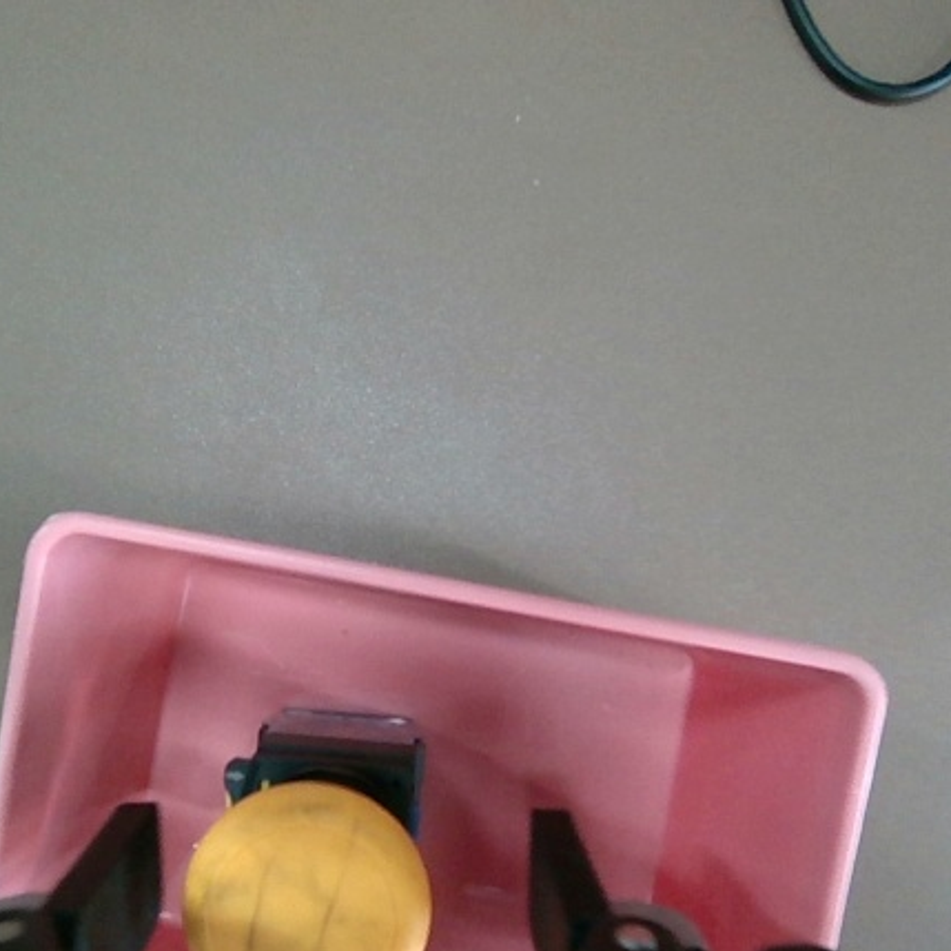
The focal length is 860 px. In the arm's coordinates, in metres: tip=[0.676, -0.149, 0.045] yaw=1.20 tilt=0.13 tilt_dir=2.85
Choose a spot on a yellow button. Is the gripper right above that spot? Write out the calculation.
Yellow button: at (309, 909)
Spot straight below the gripper: (350, 847)
Gap right in the picture ~ -0.003 m
Gap up in the picture ~ 0.003 m
Picture right, in the arm's axes = (cos(yaw), sin(yaw)) = (cos(1.20), sin(1.20)) = (0.362, 0.932)
Picture up, in the arm's axes = (-sin(yaw), cos(yaw)) = (-0.932, 0.362)
Move = gap right * picture right + gap up * picture up = -0.003 * (0.362, 0.932) + 0.003 * (-0.932, 0.362) = (-0.004, -0.002) m
New position = tip + move = (0.676, -0.149) + (-0.004, -0.002) = (0.672, -0.151) m
Distance to move = sqrt((-0.004)**2 + (-0.002)**2) = 0.004 m
Lined up (within 0.02 m)? 0.004 < 0.02, so yes
